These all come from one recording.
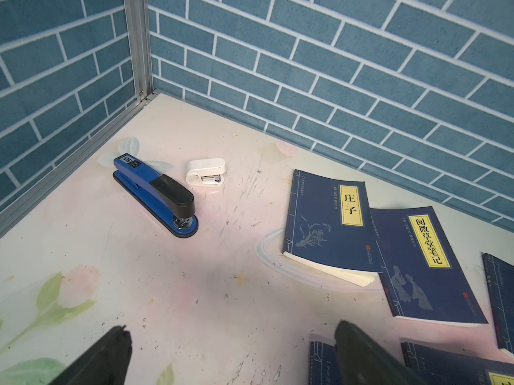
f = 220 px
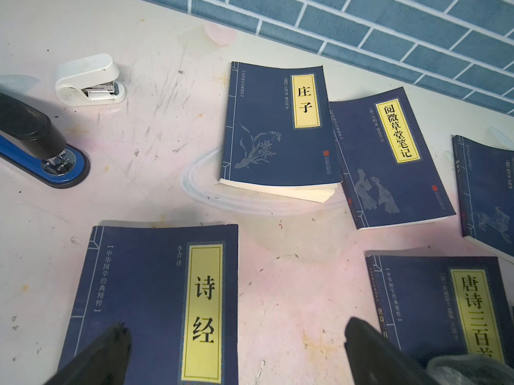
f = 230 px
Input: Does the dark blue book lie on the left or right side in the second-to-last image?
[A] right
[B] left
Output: [A]
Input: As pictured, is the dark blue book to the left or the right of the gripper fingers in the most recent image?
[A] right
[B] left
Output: [B]
